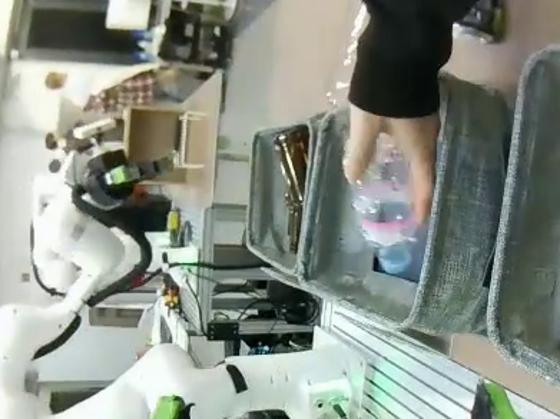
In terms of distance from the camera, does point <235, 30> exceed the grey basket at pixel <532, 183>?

Yes.

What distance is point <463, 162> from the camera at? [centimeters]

About 38.9 centimeters.

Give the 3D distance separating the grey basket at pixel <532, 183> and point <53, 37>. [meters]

About 5.887 meters.

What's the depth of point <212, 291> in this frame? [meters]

About 2.295 meters.

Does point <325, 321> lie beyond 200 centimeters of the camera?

No.

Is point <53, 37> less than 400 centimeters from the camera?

No.

